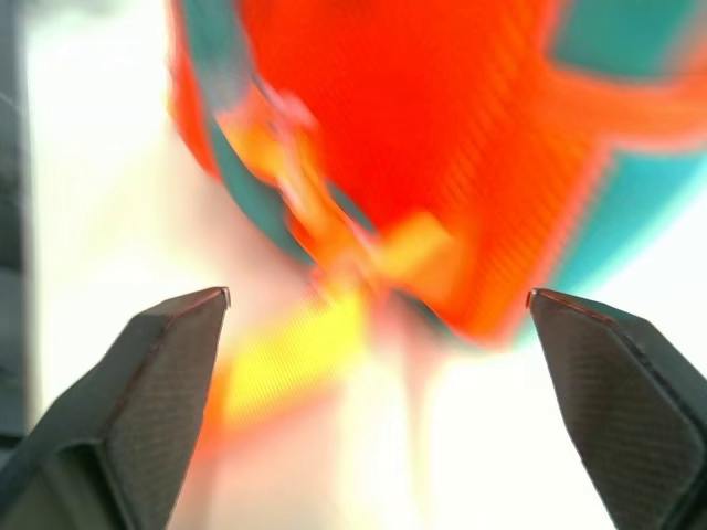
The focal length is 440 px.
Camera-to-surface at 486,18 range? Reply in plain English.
93mm.

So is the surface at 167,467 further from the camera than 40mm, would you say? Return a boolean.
true

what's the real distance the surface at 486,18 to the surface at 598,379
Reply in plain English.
About 77mm apart.

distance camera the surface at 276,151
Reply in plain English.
Its depth is about 130mm.

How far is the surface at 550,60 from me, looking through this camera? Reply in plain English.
92mm, roughly.

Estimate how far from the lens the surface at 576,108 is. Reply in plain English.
That's 95mm.

